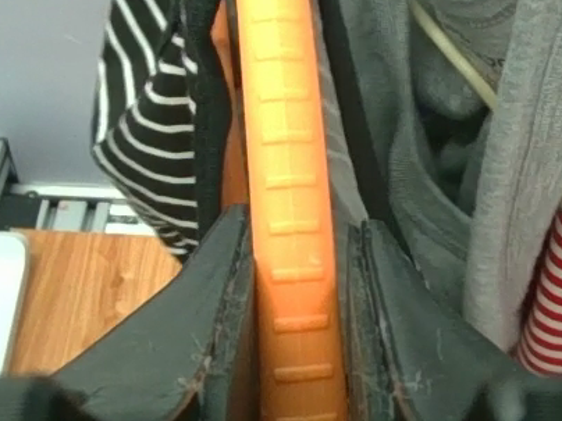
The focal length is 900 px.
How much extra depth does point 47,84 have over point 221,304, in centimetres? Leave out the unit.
57.5
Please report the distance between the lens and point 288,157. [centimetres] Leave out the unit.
12.1
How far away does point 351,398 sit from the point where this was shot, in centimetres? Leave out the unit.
10.6
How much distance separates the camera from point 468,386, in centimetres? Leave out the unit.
8.0
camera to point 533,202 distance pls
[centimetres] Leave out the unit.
23.9
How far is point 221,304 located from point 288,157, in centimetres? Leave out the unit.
2.6
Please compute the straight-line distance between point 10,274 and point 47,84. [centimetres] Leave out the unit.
14.7
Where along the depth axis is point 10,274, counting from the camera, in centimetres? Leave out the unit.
63.3
